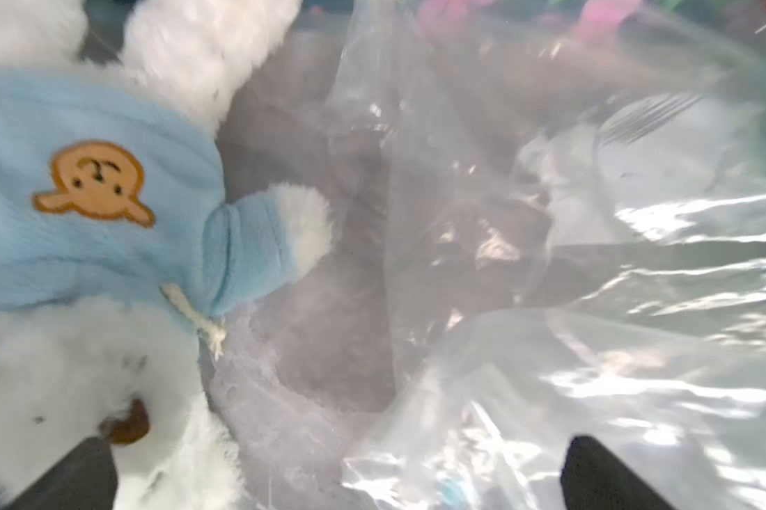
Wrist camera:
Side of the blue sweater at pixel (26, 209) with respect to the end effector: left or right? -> left
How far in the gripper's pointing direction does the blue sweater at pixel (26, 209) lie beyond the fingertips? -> 8.1 cm
